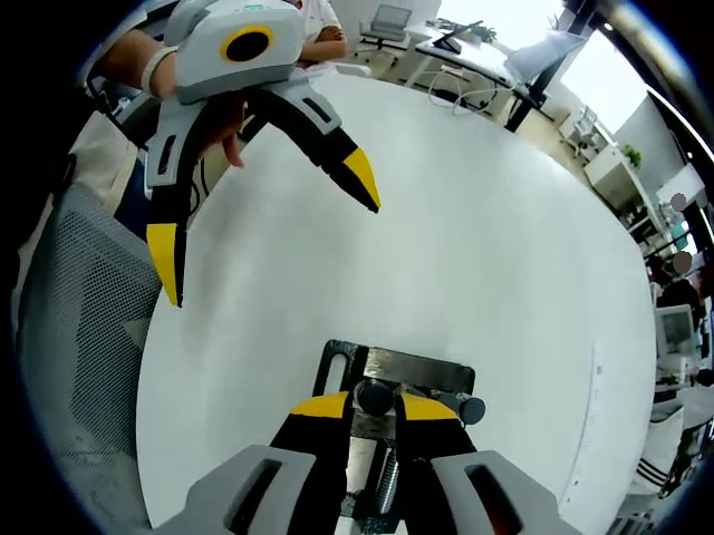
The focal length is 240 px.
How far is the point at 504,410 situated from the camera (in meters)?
0.189

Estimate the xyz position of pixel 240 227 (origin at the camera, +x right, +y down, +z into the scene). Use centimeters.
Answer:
(-13.0, -5.5, 21.0)

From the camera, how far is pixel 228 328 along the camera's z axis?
0.582 ft

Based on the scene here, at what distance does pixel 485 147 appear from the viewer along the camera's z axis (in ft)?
1.093

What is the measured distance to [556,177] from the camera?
368mm

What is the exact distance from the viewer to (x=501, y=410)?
0.617ft

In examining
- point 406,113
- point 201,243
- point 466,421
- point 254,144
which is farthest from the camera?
point 406,113

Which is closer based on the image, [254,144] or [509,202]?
[254,144]

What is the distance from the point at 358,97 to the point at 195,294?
400 millimetres

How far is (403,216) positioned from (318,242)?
3.69 inches

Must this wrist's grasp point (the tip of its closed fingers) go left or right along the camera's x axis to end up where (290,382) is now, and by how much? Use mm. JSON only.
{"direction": "left", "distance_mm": 67}

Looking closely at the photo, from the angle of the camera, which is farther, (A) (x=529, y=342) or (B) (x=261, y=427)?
(A) (x=529, y=342)

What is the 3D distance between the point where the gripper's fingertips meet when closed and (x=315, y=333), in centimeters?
8.3

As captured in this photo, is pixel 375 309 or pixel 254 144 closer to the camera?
pixel 375 309

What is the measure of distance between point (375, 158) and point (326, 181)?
0.244 ft

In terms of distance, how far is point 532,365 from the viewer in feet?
0.690

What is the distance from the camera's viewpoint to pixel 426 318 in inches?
8.26

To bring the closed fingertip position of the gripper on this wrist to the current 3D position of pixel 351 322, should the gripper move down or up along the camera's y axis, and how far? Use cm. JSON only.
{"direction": "up", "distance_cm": 2.8}

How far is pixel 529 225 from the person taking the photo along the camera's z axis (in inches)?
11.11

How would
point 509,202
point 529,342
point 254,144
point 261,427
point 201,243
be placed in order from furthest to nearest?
point 509,202 → point 254,144 → point 529,342 → point 201,243 → point 261,427

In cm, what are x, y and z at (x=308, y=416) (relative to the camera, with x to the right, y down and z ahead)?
(-2.3, 5.0, 7.7)

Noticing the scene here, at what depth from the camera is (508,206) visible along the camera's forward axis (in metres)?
0.285

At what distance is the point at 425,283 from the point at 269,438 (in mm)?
199

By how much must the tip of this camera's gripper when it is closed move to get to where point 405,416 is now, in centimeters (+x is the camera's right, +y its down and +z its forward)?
(1.1, -0.7, -4.0)

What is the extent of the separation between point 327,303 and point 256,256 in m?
0.082

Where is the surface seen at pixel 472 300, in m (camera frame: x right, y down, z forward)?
(0.105, 0.018, 0.224)

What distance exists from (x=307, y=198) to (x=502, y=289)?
234mm
